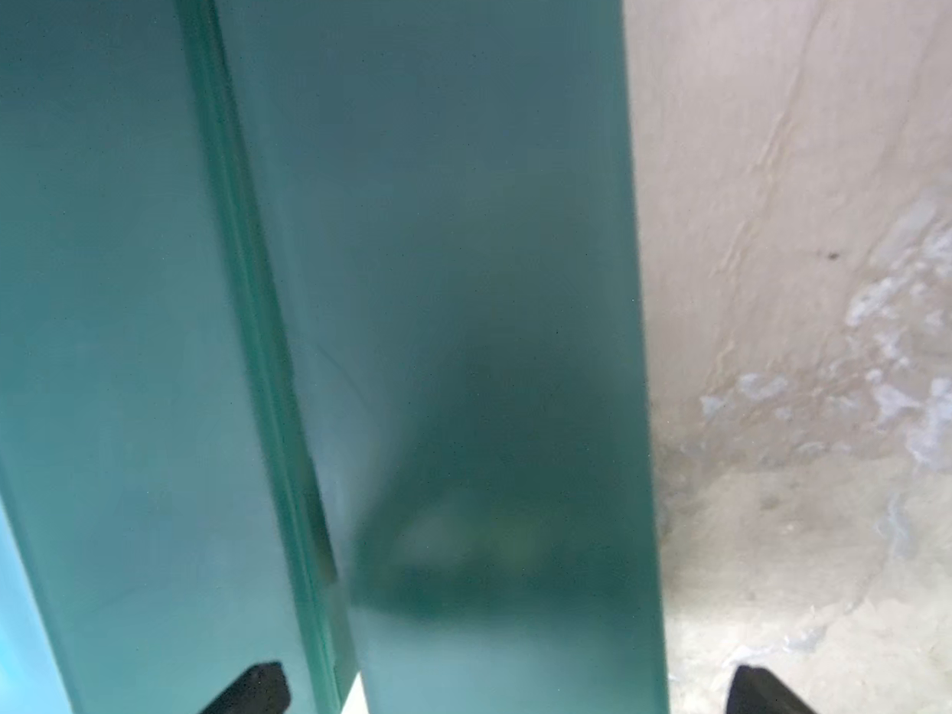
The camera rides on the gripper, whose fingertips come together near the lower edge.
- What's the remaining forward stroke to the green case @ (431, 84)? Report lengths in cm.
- 4.2 centimetres
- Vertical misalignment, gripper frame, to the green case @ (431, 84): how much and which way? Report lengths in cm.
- up 9.5 centimetres
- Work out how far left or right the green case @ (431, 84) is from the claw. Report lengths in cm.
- left 1.4 centimetres
